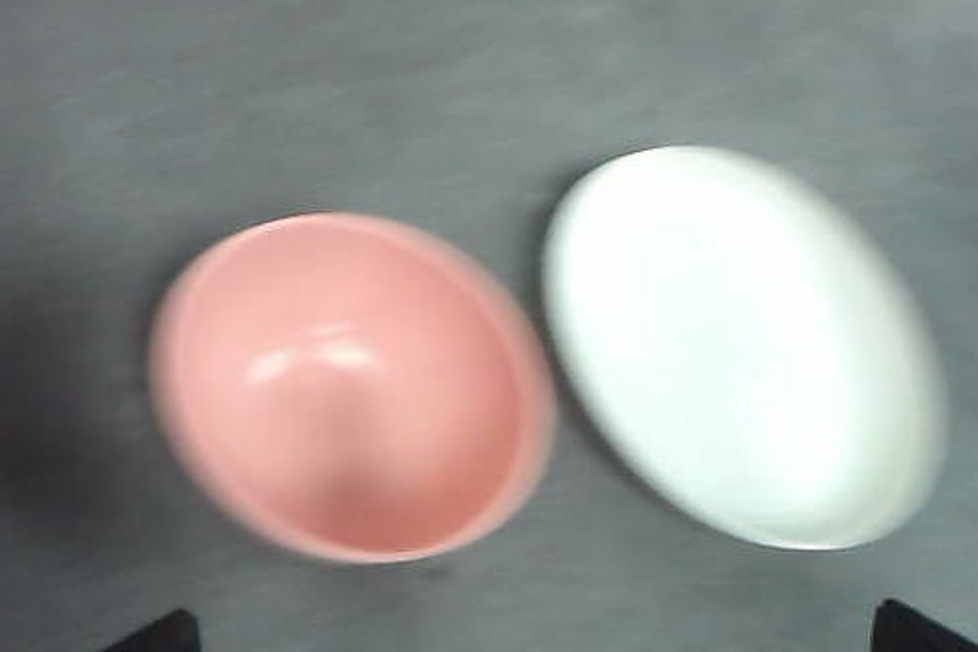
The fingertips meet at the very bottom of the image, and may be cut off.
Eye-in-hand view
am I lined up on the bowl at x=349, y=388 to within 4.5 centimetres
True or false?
false

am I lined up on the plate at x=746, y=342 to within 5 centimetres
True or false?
false

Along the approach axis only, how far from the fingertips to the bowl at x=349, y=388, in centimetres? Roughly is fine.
Estimated 21 centimetres.

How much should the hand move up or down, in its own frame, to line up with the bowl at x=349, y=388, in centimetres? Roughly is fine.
The TCP, moving up or down in the gripper's own frame to center on the bowl at x=349, y=388, needs to go 4 centimetres down.

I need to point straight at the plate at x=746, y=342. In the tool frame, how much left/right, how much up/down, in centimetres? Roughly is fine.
It's 10 centimetres right and 5 centimetres down in the gripper's frame.

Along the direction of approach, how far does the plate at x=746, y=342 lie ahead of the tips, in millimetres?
About 313 millimetres, forward only.

